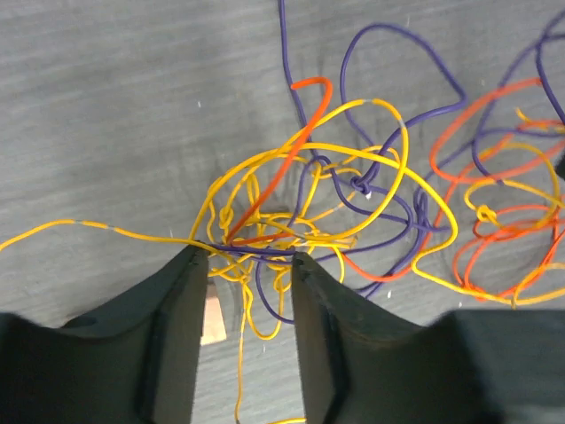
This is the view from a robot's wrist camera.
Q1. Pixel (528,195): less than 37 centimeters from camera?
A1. yes

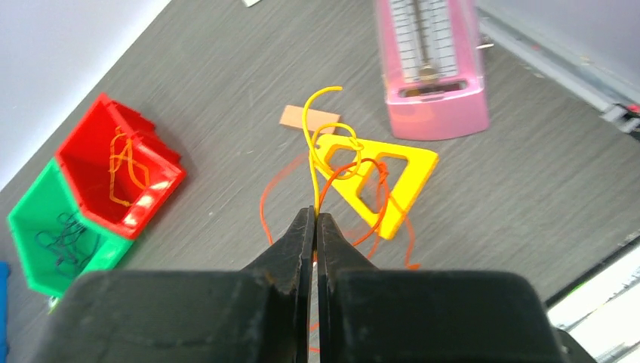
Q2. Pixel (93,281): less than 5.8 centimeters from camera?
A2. yes

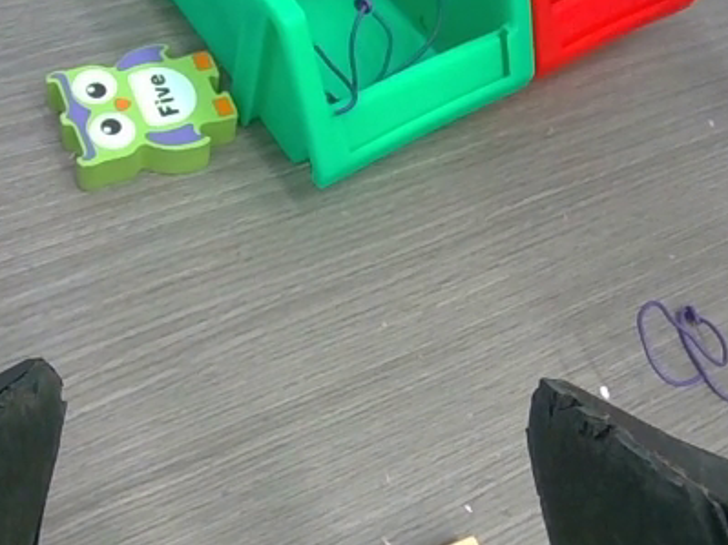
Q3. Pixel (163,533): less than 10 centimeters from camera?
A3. no

